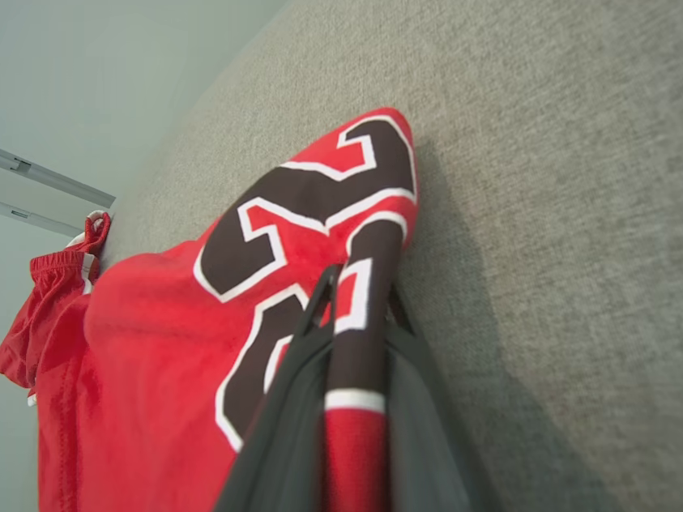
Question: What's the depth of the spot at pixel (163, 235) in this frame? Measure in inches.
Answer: 11.6 inches

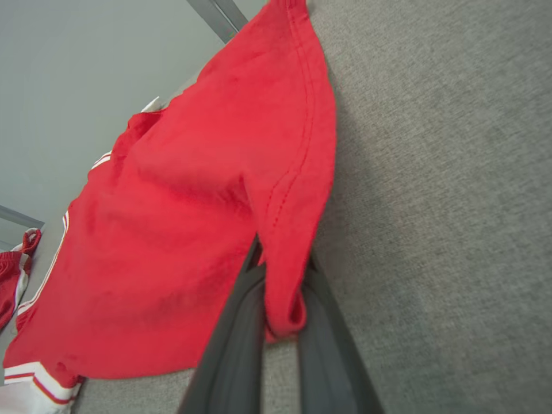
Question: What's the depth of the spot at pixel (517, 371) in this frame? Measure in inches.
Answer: 3.4 inches

